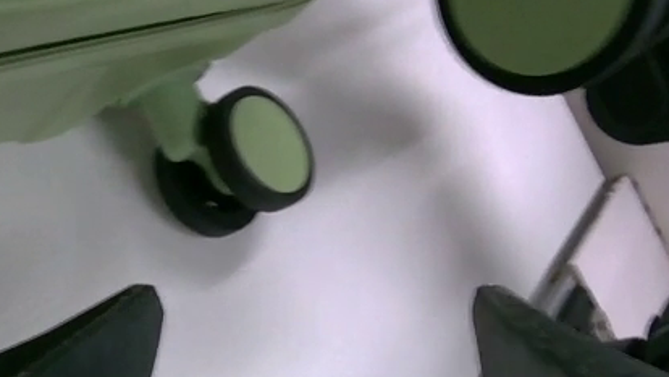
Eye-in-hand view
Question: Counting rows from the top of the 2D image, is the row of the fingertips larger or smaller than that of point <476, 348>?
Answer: smaller

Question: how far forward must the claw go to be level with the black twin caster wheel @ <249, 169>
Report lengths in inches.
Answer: 4.0 inches

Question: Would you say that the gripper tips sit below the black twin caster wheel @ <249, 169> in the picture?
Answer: yes

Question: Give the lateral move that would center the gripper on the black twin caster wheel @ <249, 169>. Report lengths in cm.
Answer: 3.2 centimeters left

